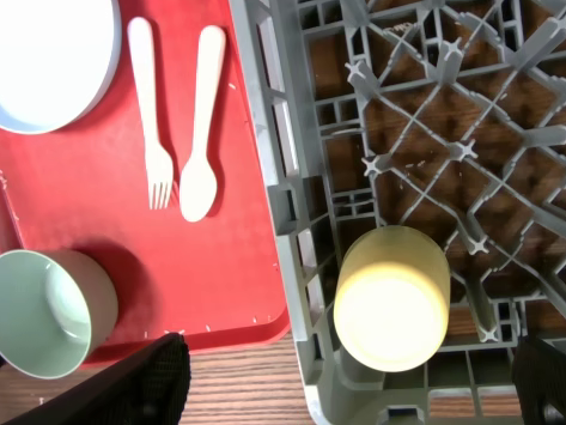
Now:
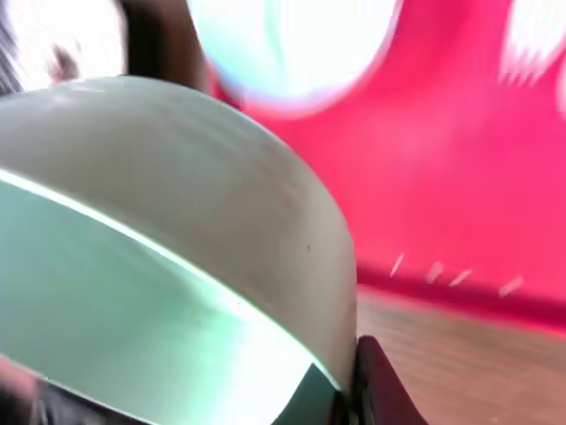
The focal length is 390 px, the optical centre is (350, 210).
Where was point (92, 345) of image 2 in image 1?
out of view
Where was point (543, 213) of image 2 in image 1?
[214, 276]
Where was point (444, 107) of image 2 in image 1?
[138, 230]
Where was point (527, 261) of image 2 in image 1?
[218, 307]
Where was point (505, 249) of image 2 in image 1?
[205, 304]
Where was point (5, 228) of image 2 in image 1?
out of view
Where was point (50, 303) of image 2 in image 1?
out of view
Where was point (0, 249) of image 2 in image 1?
out of view
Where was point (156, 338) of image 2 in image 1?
out of view
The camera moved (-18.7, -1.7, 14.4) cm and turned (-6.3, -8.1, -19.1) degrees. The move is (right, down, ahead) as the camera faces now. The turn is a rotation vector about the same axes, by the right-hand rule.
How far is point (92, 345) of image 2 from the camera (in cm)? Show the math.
Match in image 1: out of view, so can't triangulate
Estimated depth: about 12.4 cm
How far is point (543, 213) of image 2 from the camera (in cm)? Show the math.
Match in image 1: (214, 276)
Lens distortion: small
Corrected for the turn = (214, 276) rotated by (6.3, 8.1, 19.1) degrees = (267, 195)
Shift in x = 267 - 543 = -276 px
Pixels from centre = 267 - 350 = -83 px
Depth = (focal length * move right - pixels from centre * move ahead) / shift = (390 * (-18.7) - (-83) * 14.4) / (-276) = (-7293 - (-1195.2)) / (-276) = -6097.8 / (-276) = 22.1 cm
